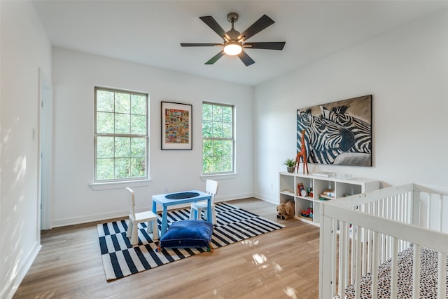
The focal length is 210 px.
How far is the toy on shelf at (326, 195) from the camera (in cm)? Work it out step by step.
Edges: (319, 194), (335, 194)
Actual size ≈ 24.0 cm
Apparent size = 335 - 319 = 16 px
Distance = focal length · actual size / apparent size = 210 · 24.0 / 16 = 315.0 cm
